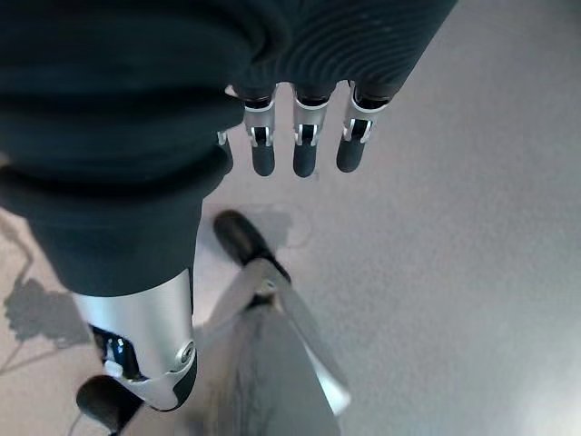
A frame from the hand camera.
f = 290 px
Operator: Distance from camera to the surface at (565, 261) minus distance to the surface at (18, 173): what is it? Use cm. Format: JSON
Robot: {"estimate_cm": 51.0}
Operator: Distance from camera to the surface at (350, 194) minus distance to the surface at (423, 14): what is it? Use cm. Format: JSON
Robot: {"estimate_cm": 49.9}
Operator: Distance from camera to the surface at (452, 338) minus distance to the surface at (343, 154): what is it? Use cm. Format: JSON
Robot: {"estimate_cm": 35.4}
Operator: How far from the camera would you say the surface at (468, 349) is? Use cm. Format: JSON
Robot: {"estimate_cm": 54.9}
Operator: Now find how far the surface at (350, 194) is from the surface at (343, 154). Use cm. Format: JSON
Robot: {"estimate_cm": 38.6}
